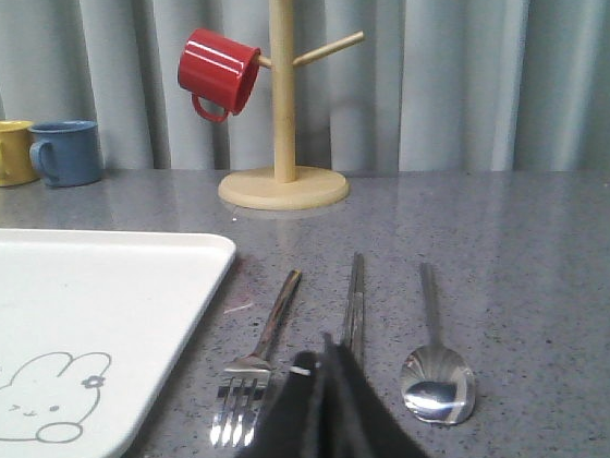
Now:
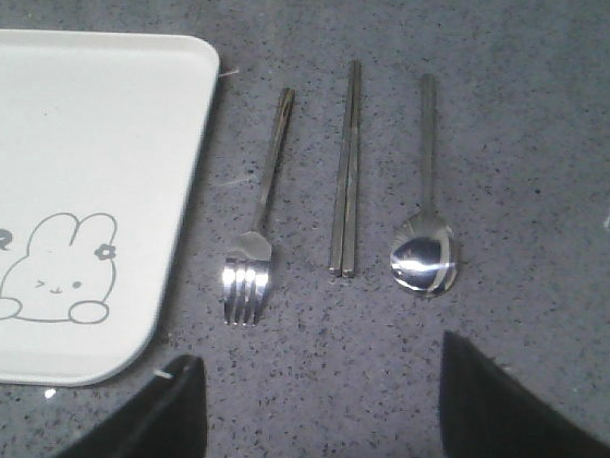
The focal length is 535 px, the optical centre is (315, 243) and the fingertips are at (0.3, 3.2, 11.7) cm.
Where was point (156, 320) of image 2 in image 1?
[131, 436]
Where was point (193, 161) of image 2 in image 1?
[198, 312]
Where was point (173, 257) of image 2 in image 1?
[163, 385]
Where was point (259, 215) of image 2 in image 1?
[261, 348]
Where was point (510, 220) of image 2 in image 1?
[525, 363]
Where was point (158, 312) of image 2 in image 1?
[135, 429]
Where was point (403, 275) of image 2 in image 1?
[417, 403]
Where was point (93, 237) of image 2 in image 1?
[84, 370]
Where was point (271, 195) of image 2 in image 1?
[274, 339]
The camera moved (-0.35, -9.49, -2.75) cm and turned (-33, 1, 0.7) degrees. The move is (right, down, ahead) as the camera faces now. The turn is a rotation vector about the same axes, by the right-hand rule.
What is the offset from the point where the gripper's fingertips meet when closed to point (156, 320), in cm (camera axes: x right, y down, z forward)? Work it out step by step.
Same point in image 1: (131, 436)
Lens distortion: small
Without the rotation = (131, 436) rotated by (33, -1, -0.7) degrees = (127, 120)
Disparity in y = 120 - 320 = -200 px
Pixels from centre = 120 - 243 = -123 px
Depth = (focal length · move down - pixels from centre · move ahead) / disparity = (535 · (-9.49) - (-123) · (-2.75)) / (-200) = (-5077.15 - 338.25) / (-200) = -5415.4 / (-200) = 27.1 cm
Right of the camera = (x - centre x) · depth / focal length = (156 - 315) · 27.1 / 535 = -8.1 cm
Down from the camera = (y - centre y) · depth / focal length = (320 - 243) · 27.1 / 535 = 3.9 cm
Offset = (right, down, depth) - fingertips = (-8.1, 3.9, 27.1) - (0.3, 3.2, 11.7) = (-8.4, 0.7, 15.4) cm
Between the fingers? no
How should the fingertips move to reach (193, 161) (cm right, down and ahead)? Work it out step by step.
Same point in image 1: (198, 312)
Lens distortion: small
Without the rotation = (198, 312) rotated by (33, -1, -0.7) degrees = (175, -13)
Disparity in y = -13 - 161 = -174 px
Pixels from centre = -13 - 243 = -256 px
Depth = (focal length · move down - pixels from centre · move ahead) / disparity = (535 · (-9.49) - (-256) · (-2.75)) / (-174) = (-5077.15 - 704) / (-174) = -5781.15 / (-174) = 33.2 cm
Right of the camera = (x - centre x) · depth / focal length = (193 - 315) · 33.2 / 535 = -7.6 cm
Down from the camera = (y - centre y) · depth / focal length = (161 - 243) · 33.2 / 535 = -5.1 cm
Offset = (right, down, depth) - fingertips = (-7.6, -5.1, 33.2) - (0.3, 3.2, 11.7) = (-7.9, -8.3, 21.5) cm
Between the fingers? no
